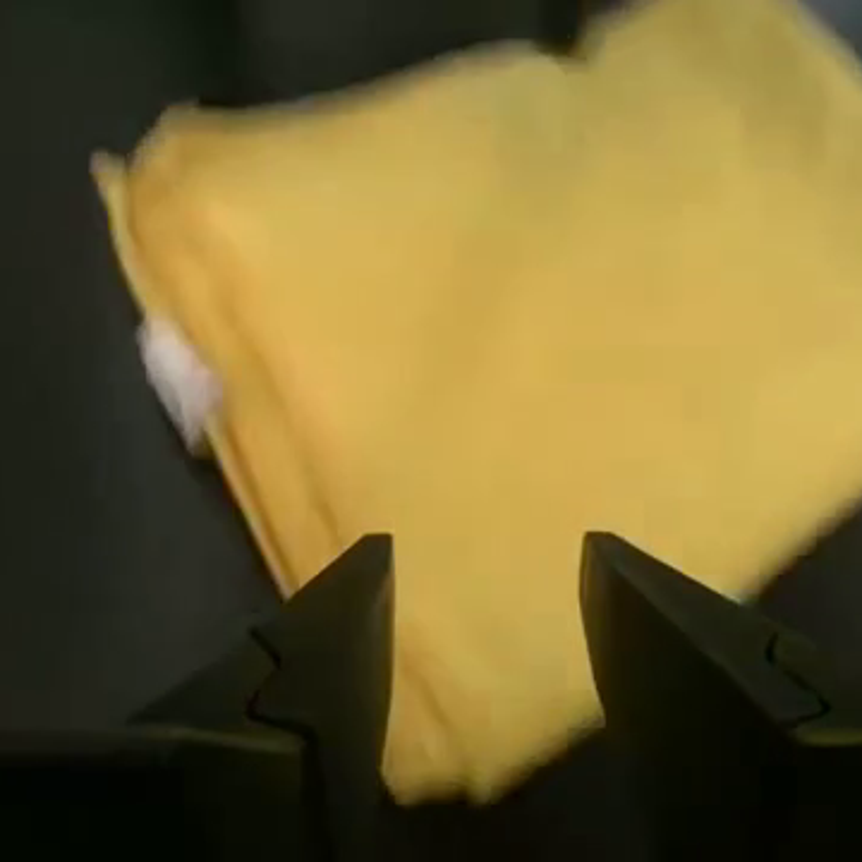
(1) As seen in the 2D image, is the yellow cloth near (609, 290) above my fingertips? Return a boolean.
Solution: True
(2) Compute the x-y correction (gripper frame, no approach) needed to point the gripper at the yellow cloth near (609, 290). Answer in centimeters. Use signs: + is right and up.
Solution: 3.6, 2.5
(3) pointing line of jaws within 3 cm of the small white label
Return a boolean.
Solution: False
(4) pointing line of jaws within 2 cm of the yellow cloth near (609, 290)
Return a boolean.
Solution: False
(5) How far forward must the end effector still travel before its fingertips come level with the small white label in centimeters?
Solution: 5.8
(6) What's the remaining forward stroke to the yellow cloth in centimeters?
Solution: 9.5
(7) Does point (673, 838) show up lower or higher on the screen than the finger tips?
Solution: Lower
